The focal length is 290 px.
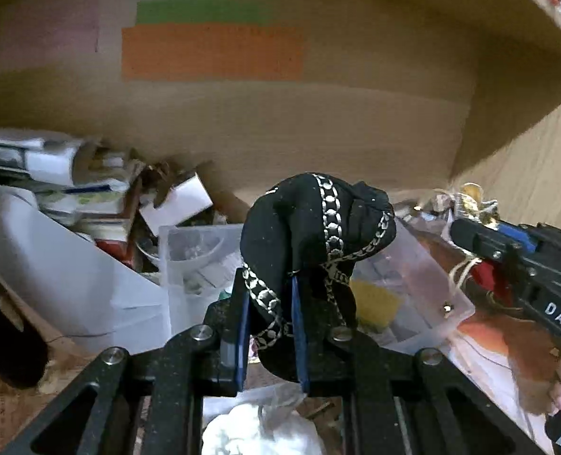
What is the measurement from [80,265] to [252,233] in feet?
0.64

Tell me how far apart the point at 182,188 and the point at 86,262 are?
12.0 centimetres

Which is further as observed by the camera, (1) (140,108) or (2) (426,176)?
(2) (426,176)

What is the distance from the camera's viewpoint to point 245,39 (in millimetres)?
262

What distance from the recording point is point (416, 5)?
26.5 cm

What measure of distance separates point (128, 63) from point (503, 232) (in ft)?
1.20

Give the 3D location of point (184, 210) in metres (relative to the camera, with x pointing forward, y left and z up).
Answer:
(0.285, 0.097, 0.017)

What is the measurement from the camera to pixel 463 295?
9.07 inches

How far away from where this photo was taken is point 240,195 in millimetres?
381

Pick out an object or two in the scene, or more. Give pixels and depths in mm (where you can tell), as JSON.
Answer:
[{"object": "clear plastic box", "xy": [188, 277]}, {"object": "black cloth pouch", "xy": [311, 229], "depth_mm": 100}, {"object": "white plastic sheet", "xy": [60, 272], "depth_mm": 192}]

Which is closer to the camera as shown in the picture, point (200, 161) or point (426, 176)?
point (200, 161)

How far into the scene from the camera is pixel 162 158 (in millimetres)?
319

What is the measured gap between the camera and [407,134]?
0.40 metres

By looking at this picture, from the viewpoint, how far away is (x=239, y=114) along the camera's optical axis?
0.31 m

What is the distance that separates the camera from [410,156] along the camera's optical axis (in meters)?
0.42

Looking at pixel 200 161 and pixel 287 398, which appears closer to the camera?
pixel 287 398

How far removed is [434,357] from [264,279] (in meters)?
0.06

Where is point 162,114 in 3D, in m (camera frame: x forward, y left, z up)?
(0.288, 0.131, 0.124)
